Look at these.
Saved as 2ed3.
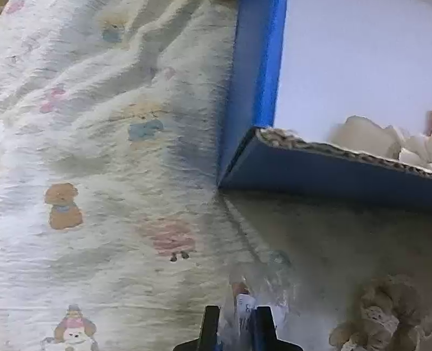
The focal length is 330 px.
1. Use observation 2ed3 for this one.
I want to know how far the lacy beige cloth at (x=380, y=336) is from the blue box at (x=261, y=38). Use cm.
16
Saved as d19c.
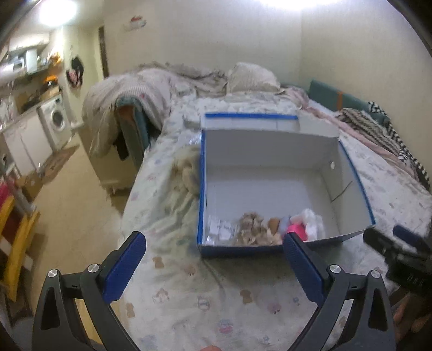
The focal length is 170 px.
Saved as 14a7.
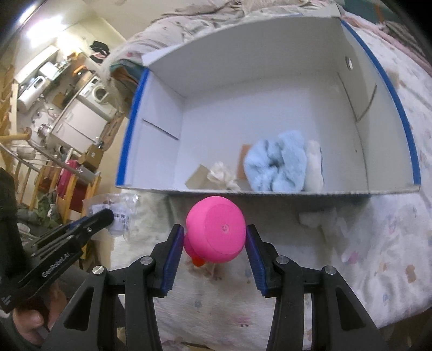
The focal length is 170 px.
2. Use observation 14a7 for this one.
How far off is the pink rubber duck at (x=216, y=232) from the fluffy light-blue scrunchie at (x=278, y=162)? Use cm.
13
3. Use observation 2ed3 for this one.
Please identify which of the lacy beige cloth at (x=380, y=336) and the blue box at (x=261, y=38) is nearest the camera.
blue box
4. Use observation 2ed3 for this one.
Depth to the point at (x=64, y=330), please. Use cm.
14
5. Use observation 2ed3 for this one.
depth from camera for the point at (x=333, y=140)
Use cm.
18
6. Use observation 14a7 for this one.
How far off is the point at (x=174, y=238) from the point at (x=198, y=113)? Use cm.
27
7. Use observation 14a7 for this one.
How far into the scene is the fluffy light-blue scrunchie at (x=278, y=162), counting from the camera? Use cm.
19
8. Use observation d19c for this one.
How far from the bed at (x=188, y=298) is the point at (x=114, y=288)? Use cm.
22
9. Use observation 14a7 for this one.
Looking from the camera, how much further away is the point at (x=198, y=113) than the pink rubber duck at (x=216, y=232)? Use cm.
20
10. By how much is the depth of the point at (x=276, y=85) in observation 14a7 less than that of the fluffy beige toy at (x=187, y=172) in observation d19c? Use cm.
16
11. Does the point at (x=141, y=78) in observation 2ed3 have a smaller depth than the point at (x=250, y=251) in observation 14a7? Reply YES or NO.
NO.
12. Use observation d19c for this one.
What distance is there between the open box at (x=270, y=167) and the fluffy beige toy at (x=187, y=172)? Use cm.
21
